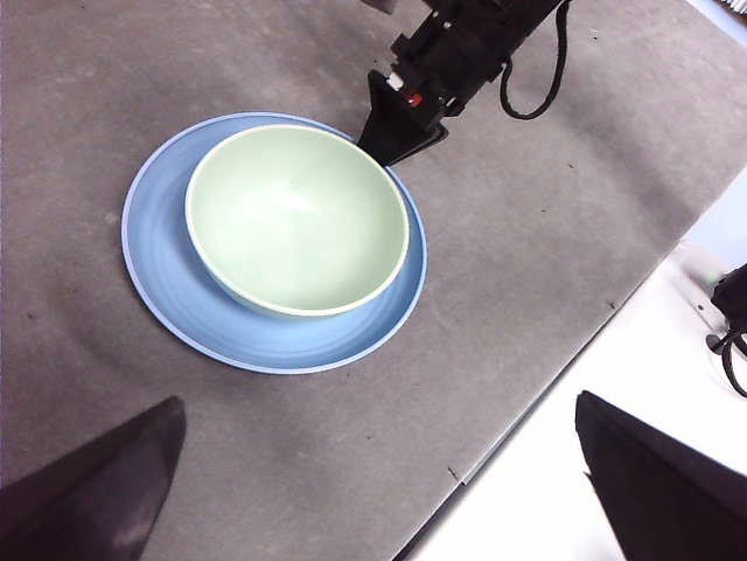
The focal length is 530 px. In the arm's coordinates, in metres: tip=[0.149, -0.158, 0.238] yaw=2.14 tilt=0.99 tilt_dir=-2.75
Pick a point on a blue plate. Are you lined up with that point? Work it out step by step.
Blue plate: at (175, 285)
Going straight down, the gripper lands at: (288, 552)
Error right in the picture ≈ -0.092 m
Error up in the picture ≈ 0.155 m
Picture right, in the arm's axes = (cos(yaw), sin(yaw)) = (cos(2.14), sin(2.14)) = (-0.539, 0.842)
Picture up, in the arm's axes = (-sin(yaw), cos(yaw)) = (-0.842, -0.539)
Move = error right × picture right + error up × picture up = -0.092 × (-0.539, 0.842) + 0.155 × (-0.842, -0.539) = (-0.081, -0.161) m
New position = tip + move = (0.149, -0.158) + (-0.081, -0.161) = (0.068, -0.319) m
Distance to move = √((-0.081)² + (-0.161)²) = 0.180 m
Lined up (within 0.02 m)? 0.180 ≥ 0.02, so no
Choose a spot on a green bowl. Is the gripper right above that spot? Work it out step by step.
Green bowl: at (299, 228)
Going straight down, the gripper lands at: (288, 552)
Error right in the picture ≈ -0.015 m (measured in the arm's xy plane; from this camera angle, the point appears right of the landing spot)
Error up in the picture ≈ 0.215 m
Picture right, in the arm's axes = (cos(yaw), sin(yaw)) = (cos(2.14), sin(2.14)) = (-0.539, 0.842)
Picture up, in the arm's axes = (-sin(yaw), cos(yaw)) = (-0.842, -0.539)
Move = error right × picture right + error up × picture up = -0.015 × (-0.539, 0.842) + 0.215 × (-0.842, -0.539) = (-0.173, -0.129) m
New position = tip + move = (0.149, -0.158) + (-0.173, -0.129) = (-0.024, -0.287) m
Distance to move = √((-0.173)² + (-0.129)²) = 0.216 m
Lined up (within 0.02 m)? 0.216 ≥ 0.02, so no
